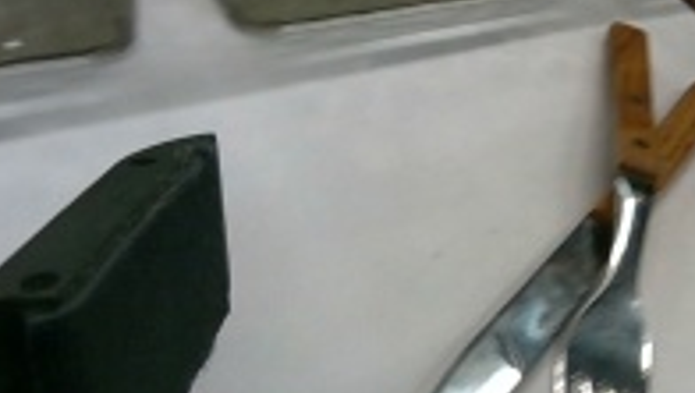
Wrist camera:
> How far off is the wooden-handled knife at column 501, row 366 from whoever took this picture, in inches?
7.4 in
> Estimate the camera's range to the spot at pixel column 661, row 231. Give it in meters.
0.234 m
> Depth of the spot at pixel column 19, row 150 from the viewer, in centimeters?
20.3 cm
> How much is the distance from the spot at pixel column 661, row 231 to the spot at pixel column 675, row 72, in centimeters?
9.3 cm
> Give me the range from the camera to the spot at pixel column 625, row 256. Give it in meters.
0.210 m
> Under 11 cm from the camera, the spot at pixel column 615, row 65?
no
